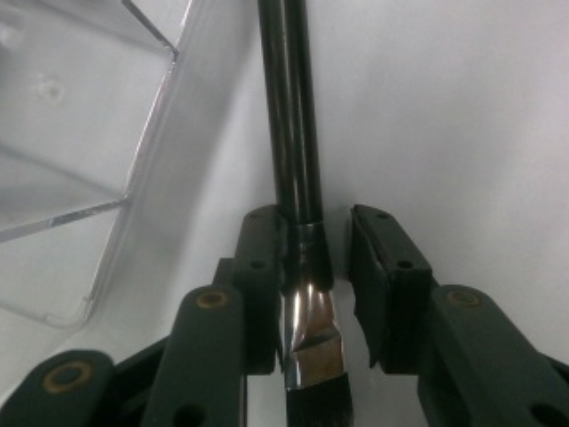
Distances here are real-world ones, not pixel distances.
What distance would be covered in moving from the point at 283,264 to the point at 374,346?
25mm

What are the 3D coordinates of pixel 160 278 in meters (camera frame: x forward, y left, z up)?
(0.108, 0.035, -0.018)

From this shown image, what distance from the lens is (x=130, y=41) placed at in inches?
3.81

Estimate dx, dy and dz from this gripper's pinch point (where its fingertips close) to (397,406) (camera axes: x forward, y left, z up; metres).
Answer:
(0.002, -0.026, -0.050)

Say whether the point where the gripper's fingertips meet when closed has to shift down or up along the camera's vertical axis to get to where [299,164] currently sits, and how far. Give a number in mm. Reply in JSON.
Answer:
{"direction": "up", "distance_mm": 18}

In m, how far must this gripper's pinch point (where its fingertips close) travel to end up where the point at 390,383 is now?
0.049

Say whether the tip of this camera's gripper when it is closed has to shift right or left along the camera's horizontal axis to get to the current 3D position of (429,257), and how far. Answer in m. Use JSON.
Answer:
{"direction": "right", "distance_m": 0.033}

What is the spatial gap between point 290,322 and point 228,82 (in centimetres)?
6.3

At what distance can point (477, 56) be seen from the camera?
0.102 metres

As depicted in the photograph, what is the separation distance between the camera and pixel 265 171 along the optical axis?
0.105m

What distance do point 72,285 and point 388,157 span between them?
94mm

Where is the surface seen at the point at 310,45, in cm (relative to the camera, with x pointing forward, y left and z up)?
(10.1, -0.7, 4.4)

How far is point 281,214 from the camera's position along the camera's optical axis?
0.087 metres

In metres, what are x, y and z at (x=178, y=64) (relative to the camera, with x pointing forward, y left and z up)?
(0.100, 0.028, 0.039)

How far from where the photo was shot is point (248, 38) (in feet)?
0.328

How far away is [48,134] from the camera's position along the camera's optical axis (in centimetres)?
10.0

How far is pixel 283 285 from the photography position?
85mm

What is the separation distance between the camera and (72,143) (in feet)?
0.329

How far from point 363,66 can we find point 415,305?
6.3 cm

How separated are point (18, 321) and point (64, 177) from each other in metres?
0.044

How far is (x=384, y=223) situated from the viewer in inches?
3.36

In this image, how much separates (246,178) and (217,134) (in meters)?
0.014
